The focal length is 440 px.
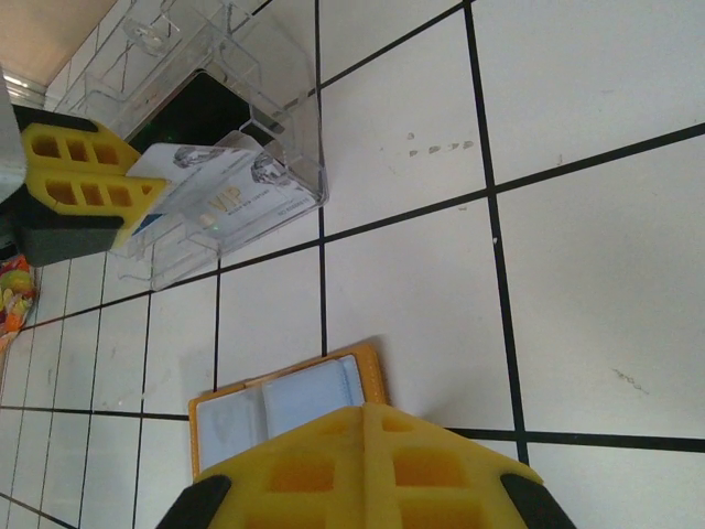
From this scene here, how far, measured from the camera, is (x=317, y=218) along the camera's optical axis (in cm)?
25.2

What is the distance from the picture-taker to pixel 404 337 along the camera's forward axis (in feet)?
0.665

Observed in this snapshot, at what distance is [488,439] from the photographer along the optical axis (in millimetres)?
171

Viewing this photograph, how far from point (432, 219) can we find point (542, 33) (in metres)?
0.091

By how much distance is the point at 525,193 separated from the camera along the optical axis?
177mm

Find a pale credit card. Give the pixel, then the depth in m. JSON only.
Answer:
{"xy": [215, 185], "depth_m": 0.253}

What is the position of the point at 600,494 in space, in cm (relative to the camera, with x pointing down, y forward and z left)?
(7.6, 14.5, -8.4)

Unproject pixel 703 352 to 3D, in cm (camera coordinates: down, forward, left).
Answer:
(2.6, 13.4, -10.9)

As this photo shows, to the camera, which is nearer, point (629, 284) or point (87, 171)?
point (629, 284)

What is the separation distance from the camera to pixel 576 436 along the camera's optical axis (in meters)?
0.152

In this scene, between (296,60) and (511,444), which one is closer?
(511,444)

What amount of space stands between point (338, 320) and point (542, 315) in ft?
0.338

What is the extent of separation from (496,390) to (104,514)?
0.357 metres

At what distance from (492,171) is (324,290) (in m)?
0.107

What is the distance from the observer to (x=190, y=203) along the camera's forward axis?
0.270 meters

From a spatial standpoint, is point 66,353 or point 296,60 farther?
point 66,353

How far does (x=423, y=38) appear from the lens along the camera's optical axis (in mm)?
224

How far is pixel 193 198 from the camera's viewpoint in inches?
10.39
